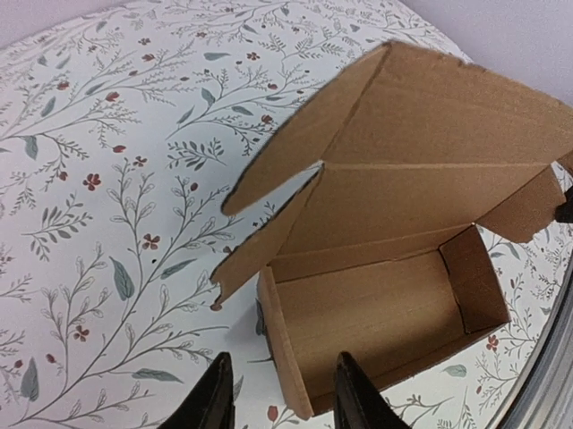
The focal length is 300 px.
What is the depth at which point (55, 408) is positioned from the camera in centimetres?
13.9

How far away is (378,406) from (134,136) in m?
0.274

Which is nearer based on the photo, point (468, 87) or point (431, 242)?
point (468, 87)

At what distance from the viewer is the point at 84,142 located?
0.238 meters

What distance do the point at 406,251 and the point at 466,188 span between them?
0.334 feet

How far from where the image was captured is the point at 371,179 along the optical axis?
0.370 feet

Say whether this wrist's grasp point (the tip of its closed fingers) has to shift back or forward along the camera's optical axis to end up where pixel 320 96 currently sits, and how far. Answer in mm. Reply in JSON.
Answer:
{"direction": "back", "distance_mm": 21}

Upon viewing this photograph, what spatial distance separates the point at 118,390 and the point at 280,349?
0.117 m

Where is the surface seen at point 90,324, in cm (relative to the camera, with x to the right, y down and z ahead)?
(-13.5, 8.1, 17.5)

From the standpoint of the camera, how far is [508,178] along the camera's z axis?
14.5 centimetres

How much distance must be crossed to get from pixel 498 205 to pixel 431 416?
17.6 cm

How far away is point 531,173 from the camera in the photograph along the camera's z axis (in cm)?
14.6

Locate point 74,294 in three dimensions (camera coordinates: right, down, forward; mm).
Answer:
(-152, 62, 181)

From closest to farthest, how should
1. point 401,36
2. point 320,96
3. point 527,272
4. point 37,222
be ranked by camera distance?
point 320,96, point 37,222, point 527,272, point 401,36

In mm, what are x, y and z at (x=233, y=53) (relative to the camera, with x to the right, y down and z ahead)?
(-61, -191, 335)

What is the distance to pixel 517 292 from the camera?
10.43 inches

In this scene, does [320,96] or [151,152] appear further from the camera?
[151,152]

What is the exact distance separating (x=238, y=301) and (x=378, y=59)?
7.26 inches

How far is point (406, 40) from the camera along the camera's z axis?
0.467 m

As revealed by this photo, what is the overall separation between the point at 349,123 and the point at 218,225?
0.553 feet

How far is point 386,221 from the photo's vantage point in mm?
159

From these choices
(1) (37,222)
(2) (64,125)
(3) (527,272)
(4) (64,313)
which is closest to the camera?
(4) (64,313)

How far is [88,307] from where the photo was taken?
180mm

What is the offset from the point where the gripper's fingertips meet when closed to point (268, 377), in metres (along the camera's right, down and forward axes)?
(-0.011, 0.062, 0.094)

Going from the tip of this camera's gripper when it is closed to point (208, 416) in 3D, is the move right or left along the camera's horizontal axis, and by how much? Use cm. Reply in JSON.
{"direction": "left", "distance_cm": 1.8}

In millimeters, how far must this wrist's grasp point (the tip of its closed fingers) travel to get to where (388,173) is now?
80

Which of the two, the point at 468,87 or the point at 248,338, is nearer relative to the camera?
the point at 468,87
